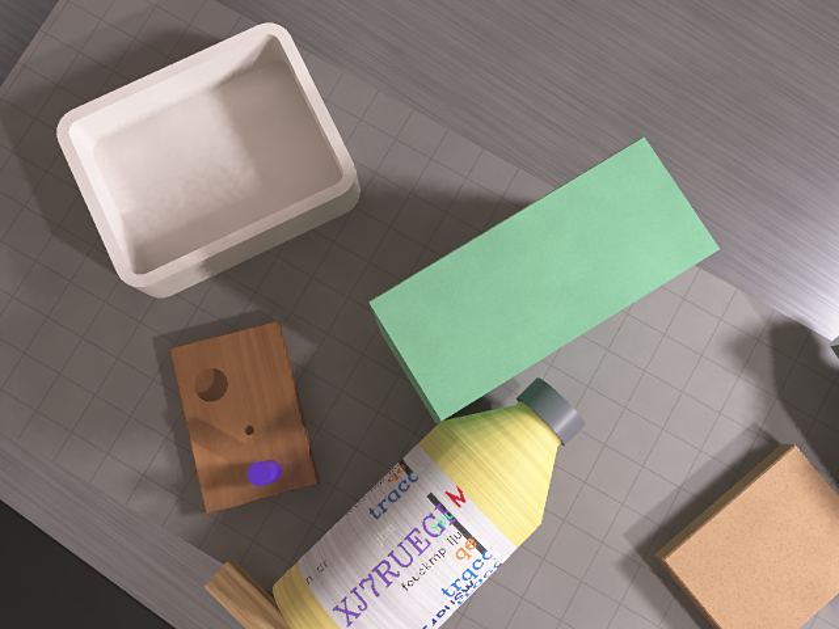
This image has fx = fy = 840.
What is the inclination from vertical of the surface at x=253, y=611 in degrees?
90

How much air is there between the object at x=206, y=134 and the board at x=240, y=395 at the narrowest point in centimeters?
3

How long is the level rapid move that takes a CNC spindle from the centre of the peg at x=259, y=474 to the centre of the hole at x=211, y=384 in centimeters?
5

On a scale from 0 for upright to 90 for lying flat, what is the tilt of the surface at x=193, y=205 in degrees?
90

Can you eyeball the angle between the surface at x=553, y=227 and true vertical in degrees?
90

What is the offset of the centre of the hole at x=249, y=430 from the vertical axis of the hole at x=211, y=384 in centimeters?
3

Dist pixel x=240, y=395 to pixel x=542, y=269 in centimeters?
17

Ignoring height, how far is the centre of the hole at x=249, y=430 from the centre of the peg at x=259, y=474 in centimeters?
2

